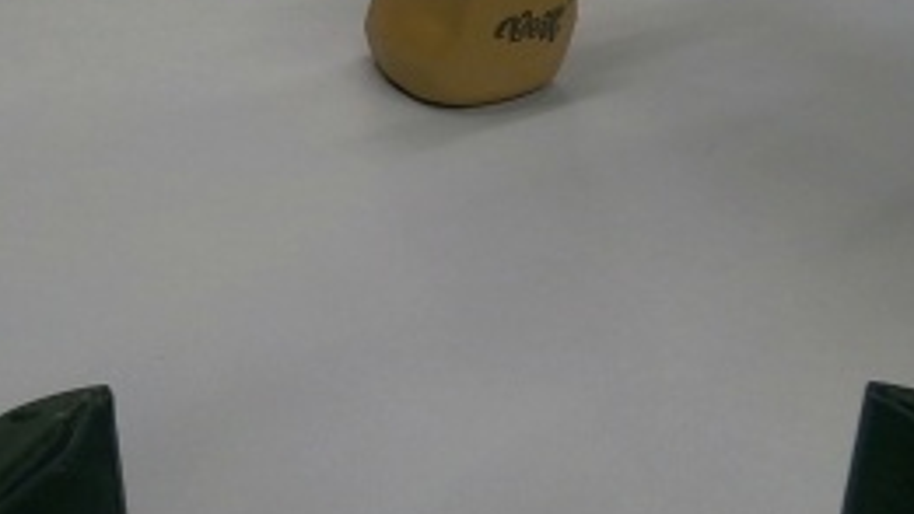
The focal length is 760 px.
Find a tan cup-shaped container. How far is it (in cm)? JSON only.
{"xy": [471, 15], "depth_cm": 27.5}
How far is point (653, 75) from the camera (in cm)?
34.9
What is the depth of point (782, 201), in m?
0.283
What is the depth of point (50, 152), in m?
0.255
